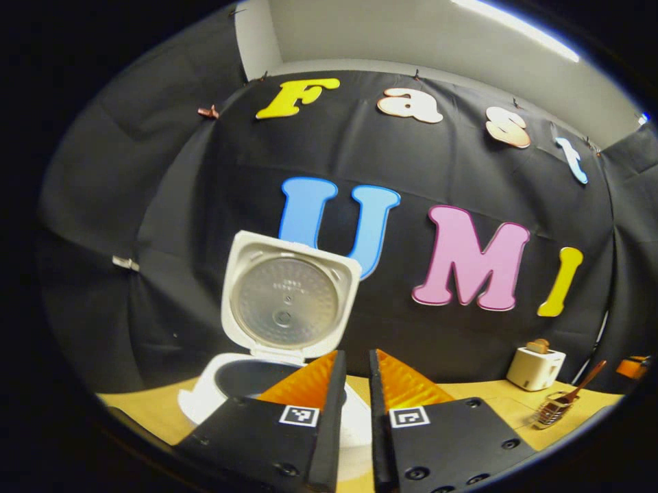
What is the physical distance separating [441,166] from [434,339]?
1.904ft

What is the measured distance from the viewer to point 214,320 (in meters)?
0.626

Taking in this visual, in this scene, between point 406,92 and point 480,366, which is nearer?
point 480,366

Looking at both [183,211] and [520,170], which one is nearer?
[520,170]

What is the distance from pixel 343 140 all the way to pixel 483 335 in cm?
82.2

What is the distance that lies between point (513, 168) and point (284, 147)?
764 millimetres

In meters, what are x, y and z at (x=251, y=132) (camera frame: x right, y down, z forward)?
(-0.312, -0.492, 0.703)

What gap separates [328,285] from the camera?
15.31 inches

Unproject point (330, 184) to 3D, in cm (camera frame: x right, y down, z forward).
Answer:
(0.1, -19.6, 59.0)

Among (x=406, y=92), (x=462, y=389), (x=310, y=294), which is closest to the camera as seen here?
(x=310, y=294)

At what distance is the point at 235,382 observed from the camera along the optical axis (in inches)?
9.88

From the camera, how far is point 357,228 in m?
0.567

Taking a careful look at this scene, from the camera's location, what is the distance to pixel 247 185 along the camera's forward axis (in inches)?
25.84

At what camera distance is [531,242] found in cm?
46.0

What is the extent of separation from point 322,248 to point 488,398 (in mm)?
761

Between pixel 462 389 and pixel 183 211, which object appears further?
pixel 183 211

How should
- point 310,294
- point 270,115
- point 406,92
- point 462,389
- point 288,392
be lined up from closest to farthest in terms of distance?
point 288,392, point 310,294, point 462,389, point 406,92, point 270,115

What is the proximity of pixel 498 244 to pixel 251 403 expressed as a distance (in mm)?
667

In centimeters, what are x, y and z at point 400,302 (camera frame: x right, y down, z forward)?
(18.7, 16.9, 54.1)

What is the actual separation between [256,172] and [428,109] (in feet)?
2.136

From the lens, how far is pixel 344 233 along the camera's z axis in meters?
0.574

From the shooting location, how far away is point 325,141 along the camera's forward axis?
2.051 ft

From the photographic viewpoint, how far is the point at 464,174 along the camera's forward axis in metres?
0.525
